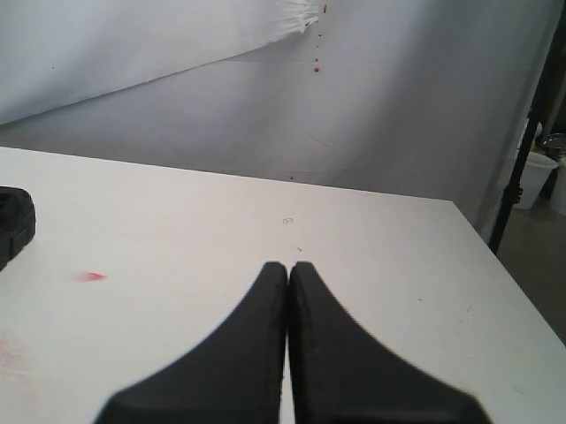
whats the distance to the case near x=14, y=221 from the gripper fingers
421 mm

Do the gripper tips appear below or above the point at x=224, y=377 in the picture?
above

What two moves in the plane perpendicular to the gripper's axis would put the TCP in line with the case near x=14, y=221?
267 mm left / 106 mm down

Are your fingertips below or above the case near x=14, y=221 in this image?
below

